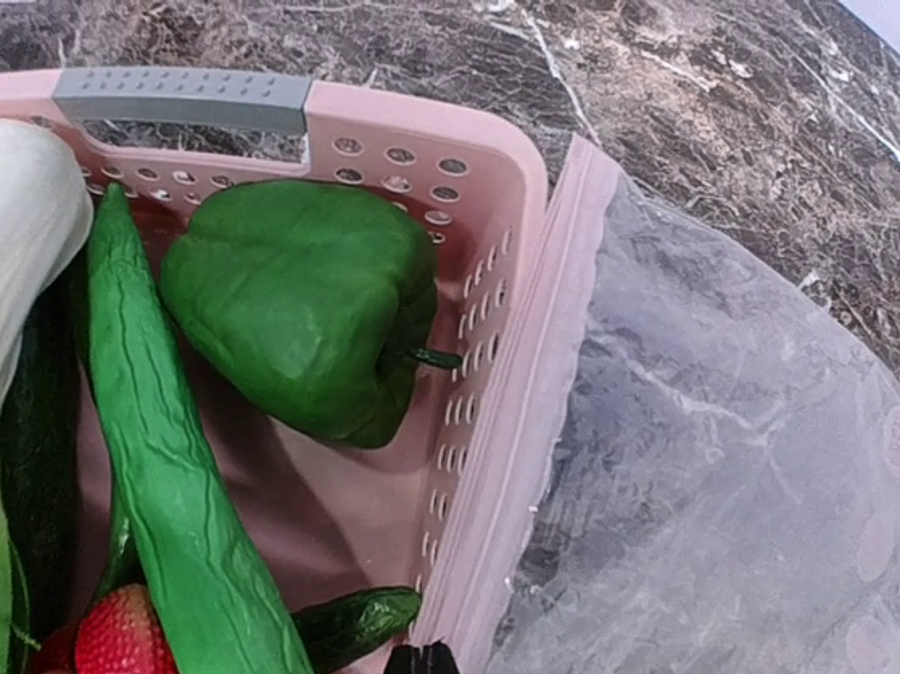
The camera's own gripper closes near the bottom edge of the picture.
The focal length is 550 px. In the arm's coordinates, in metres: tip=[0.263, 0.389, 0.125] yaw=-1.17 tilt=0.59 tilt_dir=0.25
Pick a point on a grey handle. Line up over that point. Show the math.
Grey handle: at (161, 95)
Where the gripper would land: (400, 584)
Gap right in the picture ≈ -0.068 m
Gap up in the picture ≈ 0.134 m
Picture right, in the arm's axes = (cos(yaw), sin(yaw)) = (cos(-1.17), sin(-1.17)) = (0.390, -0.921)
Picture up, in the arm's axes = (-sin(yaw), cos(yaw)) = (0.921, 0.390)
Move = gap right × picture right + gap up × picture up = -0.068 × (0.390, -0.921) + 0.134 × (0.921, 0.390) = (0.097, 0.115) m
Target = tip + move = (0.263, 0.389) + (0.097, 0.115) = (0.360, 0.504) m
Length of the move = √(0.097² + 0.115²) = 0.150 m
Lined up already (within 0.02 m)? 0.150 ≥ 0.02, so no
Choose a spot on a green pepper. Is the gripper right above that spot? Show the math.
Green pepper: at (297, 282)
Where the gripper would land: (400, 584)
Gap right in the picture ≈ -0.028 m
Gap up in the picture ≈ 0.083 m
Picture right, in the arm's axes = (cos(yaw), sin(yaw)) = (cos(-1.17), sin(-1.17)) = (0.390, -0.921)
Picture up, in the arm's axes = (-sin(yaw), cos(yaw)) = (0.921, 0.390)
Move = gap right × picture right + gap up × picture up = -0.028 × (0.390, -0.921) + 0.083 × (0.921, 0.390) = (0.066, 0.058) m
Target = tip + move = (0.263, 0.389) + (0.066, 0.058) = (0.329, 0.447) m
Length of the move = √(0.066² + 0.058²) = 0.088 m
Lined up (within 0.02 m)? 0.088 ≥ 0.02, so no
